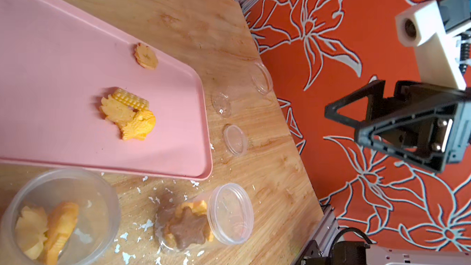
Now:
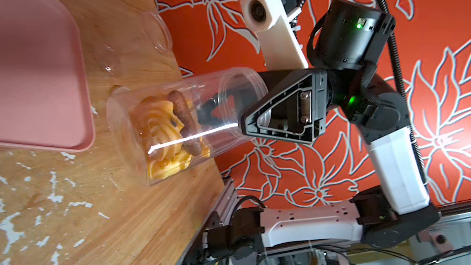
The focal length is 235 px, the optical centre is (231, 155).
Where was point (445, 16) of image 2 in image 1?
out of view
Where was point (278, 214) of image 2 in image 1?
[389, 254]
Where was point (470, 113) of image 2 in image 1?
out of view
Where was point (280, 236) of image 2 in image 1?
out of view
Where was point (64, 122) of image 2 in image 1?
[192, 157]
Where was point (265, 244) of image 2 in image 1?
out of view
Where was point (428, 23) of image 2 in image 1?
out of view
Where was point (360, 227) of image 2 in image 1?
out of view
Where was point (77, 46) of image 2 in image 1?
[201, 98]
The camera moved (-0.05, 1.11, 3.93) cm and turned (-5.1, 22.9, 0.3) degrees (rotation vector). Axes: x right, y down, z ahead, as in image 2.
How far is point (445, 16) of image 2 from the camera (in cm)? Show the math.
Same point in image 1: out of view, so can't triangulate
Depth ~ 59.4 cm
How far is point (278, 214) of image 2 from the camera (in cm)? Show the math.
Same point in image 1: (389, 254)
Lens distortion: small, but non-square pixels can throw off triangulation
Depth ~ 49.5 cm
